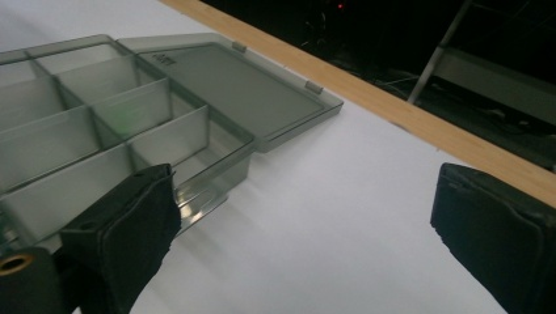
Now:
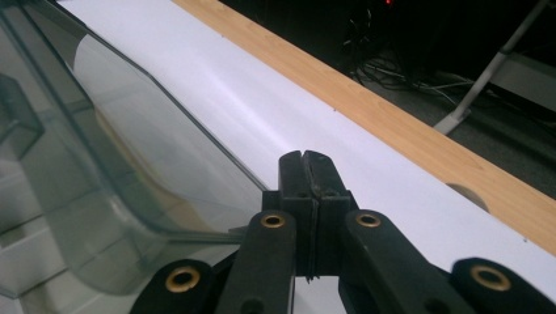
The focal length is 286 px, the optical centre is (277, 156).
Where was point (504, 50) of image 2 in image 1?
[441, 44]
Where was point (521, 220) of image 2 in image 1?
[439, 144]
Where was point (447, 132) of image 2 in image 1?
hidden
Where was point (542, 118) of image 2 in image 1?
[480, 106]
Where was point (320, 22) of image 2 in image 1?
[278, 24]
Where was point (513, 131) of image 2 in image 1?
[457, 119]
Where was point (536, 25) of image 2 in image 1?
[465, 22]
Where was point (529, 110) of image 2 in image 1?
[469, 100]
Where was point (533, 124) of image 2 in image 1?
[473, 112]
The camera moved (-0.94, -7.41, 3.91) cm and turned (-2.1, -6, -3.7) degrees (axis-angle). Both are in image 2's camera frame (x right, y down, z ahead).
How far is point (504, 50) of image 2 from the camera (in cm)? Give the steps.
Same point in image 1: (441, 44)
Lens distortion: small
With the camera's turn undone = (441, 44) rotated by (2.1, 6, 3.7) degrees = (495, 36)
Shift in y = 36 - 50 = -14 px
Pixels from centre = 36 - 156 = -120 px
Depth = (focal length * move down - pixels from centre * move ahead) / shift = (286 * (-7.41) - (-120) * 3.91) / (-14) = (-2119.26 - (-469.2)) / (-14) = -1650.06 / (-14) = 117.9 cm
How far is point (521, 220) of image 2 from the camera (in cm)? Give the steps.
Same point in image 1: (439, 144)
Lens distortion: small
With the camera's turn undone = (439, 144) rotated by (2.1, 6, 3.7) degrees = (482, 145)
Shift in y = 145 - 220 = -75 px
Pixels from centre = 145 - 156 = -11 px
Depth = (focal length * move down - pixels from centre * move ahead) / shift = (286 * (-7.41) - (-11) * 3.91) / (-75) = (-2119.26 - (-43.01)) / (-75) = -2076.25 / (-75) = 27.7 cm
